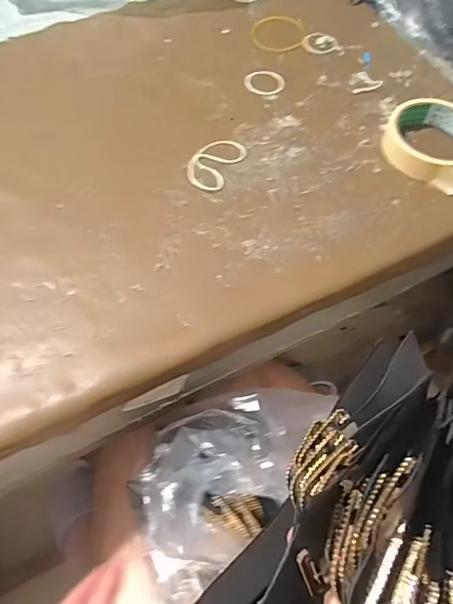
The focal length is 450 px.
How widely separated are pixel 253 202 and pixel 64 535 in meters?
0.71

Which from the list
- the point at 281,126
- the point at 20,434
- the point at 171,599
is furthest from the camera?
the point at 281,126

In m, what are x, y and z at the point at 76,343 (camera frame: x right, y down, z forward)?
(-0.116, 0.032, 0.349)

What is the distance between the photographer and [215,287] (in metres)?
0.37

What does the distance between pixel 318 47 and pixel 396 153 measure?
0.20 m

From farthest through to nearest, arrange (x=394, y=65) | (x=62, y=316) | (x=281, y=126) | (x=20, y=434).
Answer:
(x=394, y=65), (x=281, y=126), (x=62, y=316), (x=20, y=434)

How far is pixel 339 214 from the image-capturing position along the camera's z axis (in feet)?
1.36

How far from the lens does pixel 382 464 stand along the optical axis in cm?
23.2

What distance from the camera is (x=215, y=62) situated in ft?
1.72

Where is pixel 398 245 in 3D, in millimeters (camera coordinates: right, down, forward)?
(151, -50, 397)

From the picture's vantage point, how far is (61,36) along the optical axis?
545 mm

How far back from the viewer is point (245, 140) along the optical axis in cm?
46.1

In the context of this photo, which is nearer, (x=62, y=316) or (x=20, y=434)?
(x=20, y=434)

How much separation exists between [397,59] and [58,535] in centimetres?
89.8

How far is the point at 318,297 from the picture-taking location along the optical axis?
381 mm

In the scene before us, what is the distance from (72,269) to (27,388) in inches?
4.07

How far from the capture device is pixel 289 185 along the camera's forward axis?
432mm

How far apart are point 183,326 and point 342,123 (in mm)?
286

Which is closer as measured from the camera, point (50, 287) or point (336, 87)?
point (50, 287)

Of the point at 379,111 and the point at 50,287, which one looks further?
the point at 379,111

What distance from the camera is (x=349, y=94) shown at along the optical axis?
0.50m

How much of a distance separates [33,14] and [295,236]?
1.503 feet

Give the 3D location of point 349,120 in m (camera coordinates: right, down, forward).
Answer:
(0.130, -0.191, 0.478)
